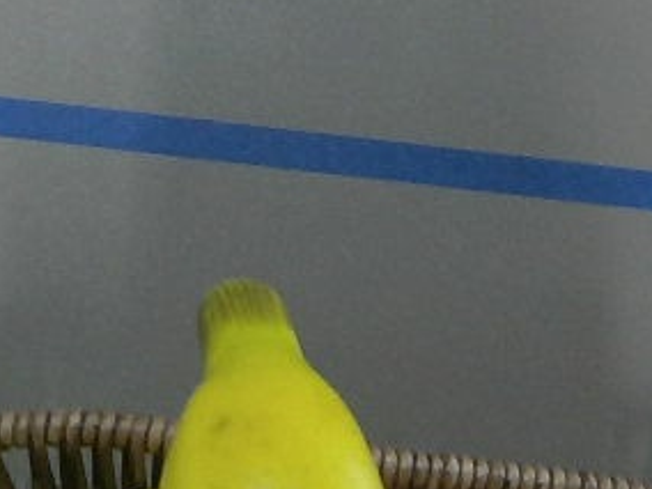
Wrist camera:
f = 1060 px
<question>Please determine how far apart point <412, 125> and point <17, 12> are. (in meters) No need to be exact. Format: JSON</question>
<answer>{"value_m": 0.10}</answer>
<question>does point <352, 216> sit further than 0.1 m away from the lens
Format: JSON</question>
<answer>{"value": true}</answer>
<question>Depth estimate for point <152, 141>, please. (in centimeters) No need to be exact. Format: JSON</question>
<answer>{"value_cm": 26}</answer>
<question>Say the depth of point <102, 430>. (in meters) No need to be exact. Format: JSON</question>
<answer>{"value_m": 0.21}</answer>
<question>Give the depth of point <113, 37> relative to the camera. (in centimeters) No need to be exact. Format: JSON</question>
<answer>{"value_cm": 26}</answer>
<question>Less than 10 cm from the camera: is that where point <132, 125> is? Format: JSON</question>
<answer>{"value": false}</answer>
